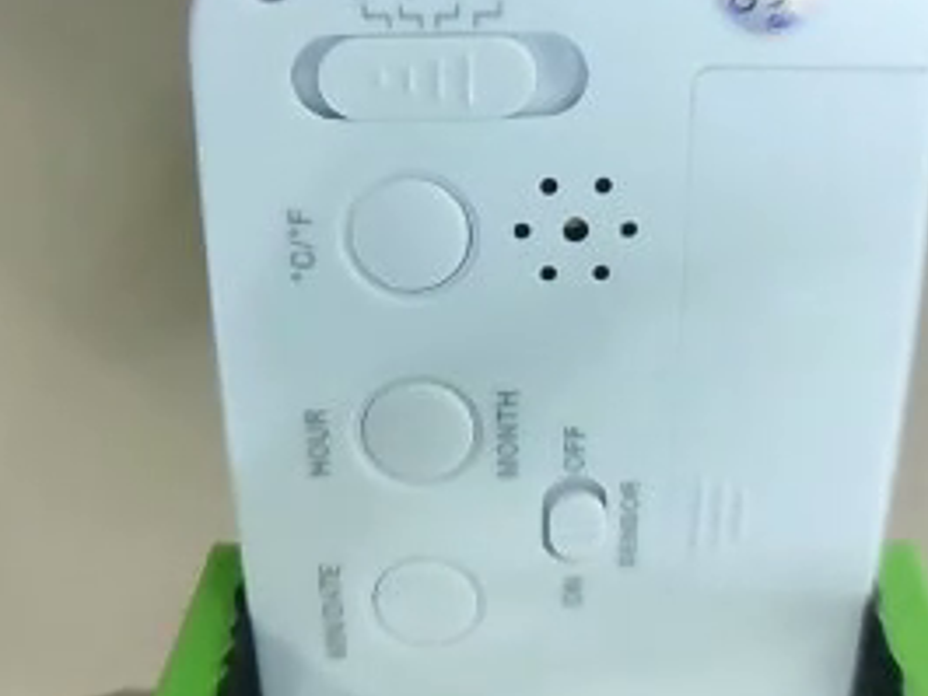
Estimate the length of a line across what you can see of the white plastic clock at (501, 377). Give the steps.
Physical size ≈ 6.4 cm
Endpoints: (222, 377), (908, 377)
Size in the image = 908 - 222 = 686 px
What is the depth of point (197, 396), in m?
0.218
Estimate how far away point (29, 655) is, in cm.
23.7
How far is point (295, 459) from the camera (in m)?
0.118
